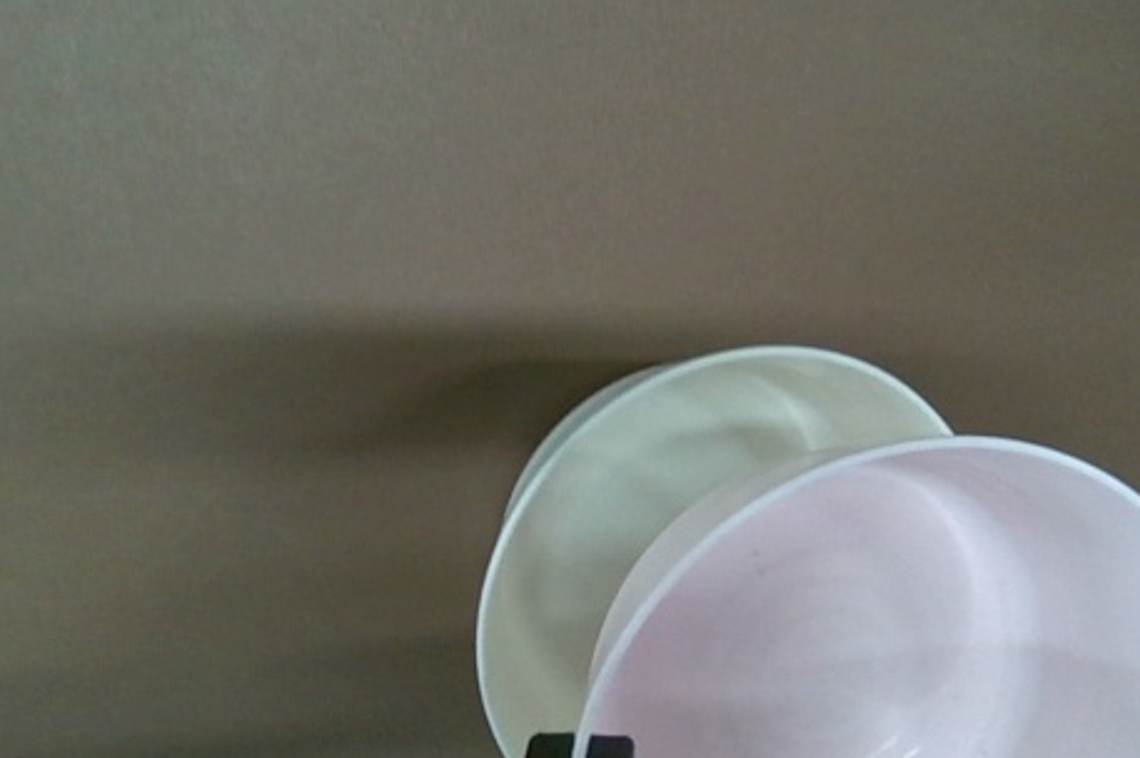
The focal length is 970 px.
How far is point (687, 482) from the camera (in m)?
0.241
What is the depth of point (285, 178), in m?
0.202
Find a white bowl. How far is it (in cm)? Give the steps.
Location: (677, 430)
Opposite edges: (477, 645), (844, 354)
Size in pixels = √((844 − 477)² + (645 − 354)²) = 468 px
Actual size ≈ 11.3 cm
Distance = focal length × actual size ÷ size in pixels = 970 × 11.3 ÷ 468 = 23.4 cm
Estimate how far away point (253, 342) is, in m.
0.209
